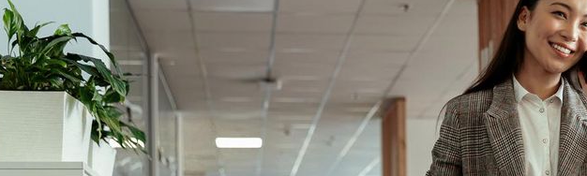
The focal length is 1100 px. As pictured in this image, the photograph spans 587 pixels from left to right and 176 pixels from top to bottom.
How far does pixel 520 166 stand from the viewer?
1.85 m

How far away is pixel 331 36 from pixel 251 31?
2.12 feet

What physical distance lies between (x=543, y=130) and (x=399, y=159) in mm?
10242

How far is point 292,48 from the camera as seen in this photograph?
354 inches

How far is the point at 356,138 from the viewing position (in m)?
14.5

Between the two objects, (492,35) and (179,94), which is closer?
(492,35)

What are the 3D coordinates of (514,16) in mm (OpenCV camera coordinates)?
(407, -132, 2021)

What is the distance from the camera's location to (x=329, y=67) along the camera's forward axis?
9.83 metres

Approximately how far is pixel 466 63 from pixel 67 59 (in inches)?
276

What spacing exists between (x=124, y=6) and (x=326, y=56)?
103 inches

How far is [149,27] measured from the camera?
26.9ft

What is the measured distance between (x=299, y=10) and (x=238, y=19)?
0.51m

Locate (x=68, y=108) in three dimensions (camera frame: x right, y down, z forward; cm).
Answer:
(-57, 5, 280)

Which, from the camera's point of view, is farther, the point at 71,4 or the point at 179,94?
the point at 179,94

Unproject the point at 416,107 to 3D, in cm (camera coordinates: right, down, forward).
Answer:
(138, 21, 1223)

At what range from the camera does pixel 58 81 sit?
9.49ft

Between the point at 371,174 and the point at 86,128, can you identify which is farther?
the point at 371,174

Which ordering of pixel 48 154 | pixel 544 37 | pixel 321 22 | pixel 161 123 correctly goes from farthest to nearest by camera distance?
1. pixel 161 123
2. pixel 321 22
3. pixel 48 154
4. pixel 544 37

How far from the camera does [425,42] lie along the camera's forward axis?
8.78m

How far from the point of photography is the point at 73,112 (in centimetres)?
285

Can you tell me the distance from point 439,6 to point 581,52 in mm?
5677

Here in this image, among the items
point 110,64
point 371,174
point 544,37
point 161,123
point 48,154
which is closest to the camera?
point 544,37

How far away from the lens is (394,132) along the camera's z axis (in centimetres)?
1197
